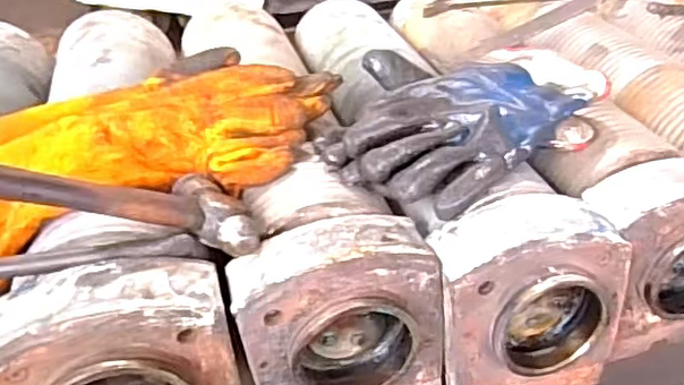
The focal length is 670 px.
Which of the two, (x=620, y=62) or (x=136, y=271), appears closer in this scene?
(x=136, y=271)

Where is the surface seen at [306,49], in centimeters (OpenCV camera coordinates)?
(-4.8, -20.8, 102.0)

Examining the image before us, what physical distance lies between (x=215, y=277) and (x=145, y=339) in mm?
71

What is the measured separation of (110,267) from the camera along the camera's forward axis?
518 millimetres

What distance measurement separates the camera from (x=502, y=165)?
57.1cm

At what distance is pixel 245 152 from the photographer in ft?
2.071

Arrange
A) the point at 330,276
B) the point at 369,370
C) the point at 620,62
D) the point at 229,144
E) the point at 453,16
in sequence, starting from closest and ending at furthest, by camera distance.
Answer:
the point at 330,276 < the point at 369,370 < the point at 229,144 < the point at 620,62 < the point at 453,16

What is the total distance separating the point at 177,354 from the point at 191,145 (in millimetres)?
230

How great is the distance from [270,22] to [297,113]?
16.19 inches

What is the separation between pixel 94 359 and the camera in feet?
1.553

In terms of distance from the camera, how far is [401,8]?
1.095m

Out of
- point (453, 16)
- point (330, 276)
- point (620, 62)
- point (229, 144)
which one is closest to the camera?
point (330, 276)

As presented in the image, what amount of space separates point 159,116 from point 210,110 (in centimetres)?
4.6

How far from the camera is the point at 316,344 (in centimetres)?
55.1

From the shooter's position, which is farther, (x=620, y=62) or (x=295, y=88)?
(x=620, y=62)

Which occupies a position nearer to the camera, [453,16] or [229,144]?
[229,144]

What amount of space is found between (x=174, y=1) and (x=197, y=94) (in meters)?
1.970

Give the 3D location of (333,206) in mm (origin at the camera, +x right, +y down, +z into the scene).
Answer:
(-6, 12, 568)

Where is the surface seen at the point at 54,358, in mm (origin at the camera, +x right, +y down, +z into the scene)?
(-187, 111, 472)

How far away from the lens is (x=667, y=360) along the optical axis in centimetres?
112.2

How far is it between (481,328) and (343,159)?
0.193 meters

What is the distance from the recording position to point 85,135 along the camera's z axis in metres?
0.638

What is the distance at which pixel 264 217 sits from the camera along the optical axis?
0.575 meters
